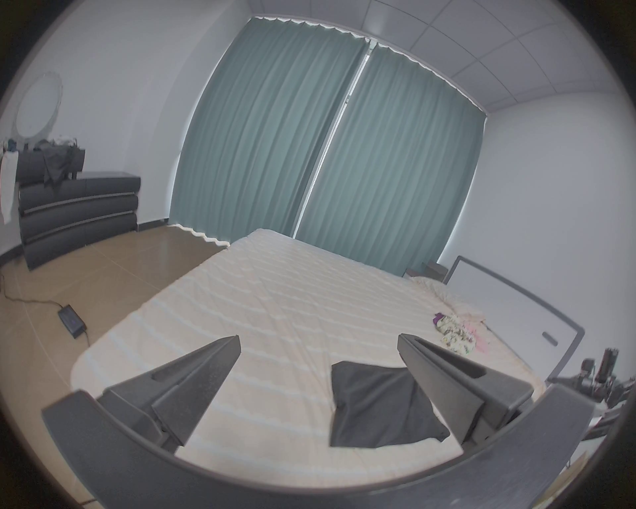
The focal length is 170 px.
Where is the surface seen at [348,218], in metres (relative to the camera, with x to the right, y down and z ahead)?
(0.329, -0.379, 1.772)

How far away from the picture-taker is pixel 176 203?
5.386ft

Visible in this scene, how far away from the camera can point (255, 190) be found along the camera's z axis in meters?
1.667

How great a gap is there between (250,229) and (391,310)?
5.203 feet

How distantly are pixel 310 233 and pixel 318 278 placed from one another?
98.7 cm

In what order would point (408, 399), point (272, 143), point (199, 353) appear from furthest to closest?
point (272, 143) > point (408, 399) > point (199, 353)

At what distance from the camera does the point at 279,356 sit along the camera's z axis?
37.6 cm

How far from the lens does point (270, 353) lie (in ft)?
1.236

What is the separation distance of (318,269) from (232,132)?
1691mm

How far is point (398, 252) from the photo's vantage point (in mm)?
1911

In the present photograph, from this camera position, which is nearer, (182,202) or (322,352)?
(322,352)

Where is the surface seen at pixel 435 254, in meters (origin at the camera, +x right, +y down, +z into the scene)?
(1.517, 0.001, 1.936)

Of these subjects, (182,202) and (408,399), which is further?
(182,202)

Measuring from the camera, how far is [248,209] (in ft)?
5.679

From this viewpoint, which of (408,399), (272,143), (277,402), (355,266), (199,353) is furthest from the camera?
(272,143)

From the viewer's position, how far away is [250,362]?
332 mm

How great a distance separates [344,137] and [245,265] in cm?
155.9

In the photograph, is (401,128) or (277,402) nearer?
(277,402)

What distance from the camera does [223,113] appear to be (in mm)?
1368

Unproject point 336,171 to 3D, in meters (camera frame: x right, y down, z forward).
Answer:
(0.187, -0.827, 1.613)

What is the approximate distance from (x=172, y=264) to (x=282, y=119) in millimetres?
1680

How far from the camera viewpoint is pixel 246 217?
1.761 metres

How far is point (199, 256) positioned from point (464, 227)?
2.860 meters
